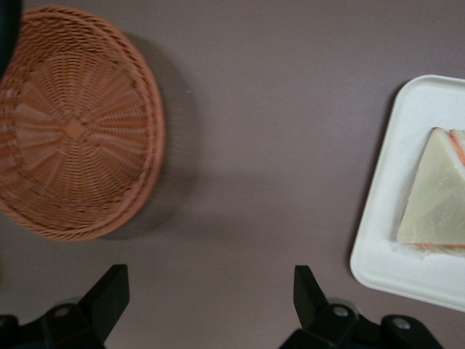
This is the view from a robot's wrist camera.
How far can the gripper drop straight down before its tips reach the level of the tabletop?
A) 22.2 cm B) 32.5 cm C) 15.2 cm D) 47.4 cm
A)
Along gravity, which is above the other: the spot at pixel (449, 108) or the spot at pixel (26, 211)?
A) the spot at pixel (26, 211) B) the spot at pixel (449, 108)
A)
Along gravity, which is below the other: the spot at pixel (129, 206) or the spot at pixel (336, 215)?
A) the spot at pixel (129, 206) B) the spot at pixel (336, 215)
B)
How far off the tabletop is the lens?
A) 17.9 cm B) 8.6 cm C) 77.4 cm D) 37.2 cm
D)
